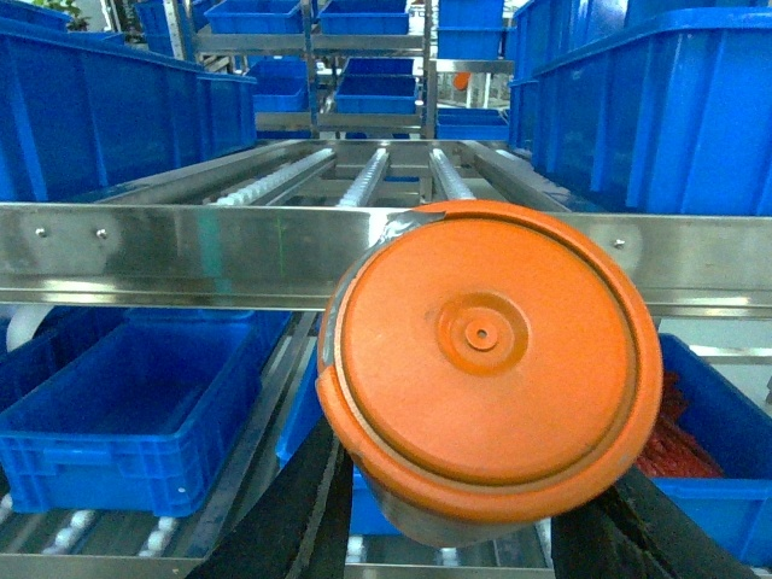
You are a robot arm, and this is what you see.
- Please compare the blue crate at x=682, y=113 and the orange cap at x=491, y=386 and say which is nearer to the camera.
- I'd say the orange cap.
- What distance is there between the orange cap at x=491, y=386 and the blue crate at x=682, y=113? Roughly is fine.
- I get 0.43 m.
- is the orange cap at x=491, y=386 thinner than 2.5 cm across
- no
